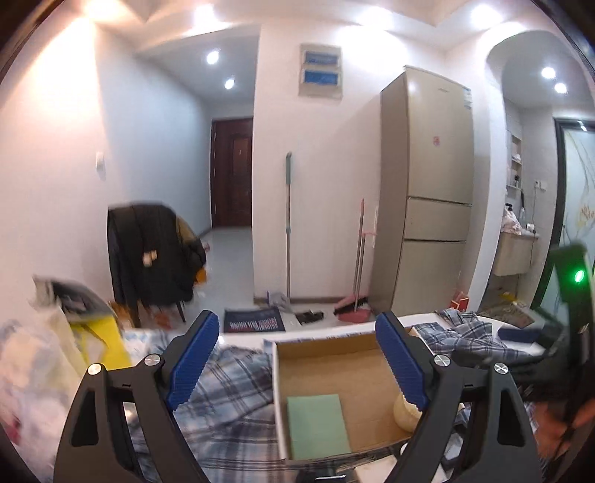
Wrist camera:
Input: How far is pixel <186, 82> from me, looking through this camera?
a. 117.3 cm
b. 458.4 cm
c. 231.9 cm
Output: c
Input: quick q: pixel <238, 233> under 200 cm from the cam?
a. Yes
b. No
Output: b
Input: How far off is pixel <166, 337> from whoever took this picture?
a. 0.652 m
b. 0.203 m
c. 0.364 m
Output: c
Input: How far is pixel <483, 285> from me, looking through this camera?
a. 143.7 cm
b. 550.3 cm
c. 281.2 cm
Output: a
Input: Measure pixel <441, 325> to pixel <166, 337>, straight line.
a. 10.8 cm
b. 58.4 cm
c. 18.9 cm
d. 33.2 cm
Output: b
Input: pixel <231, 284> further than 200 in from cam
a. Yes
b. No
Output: b
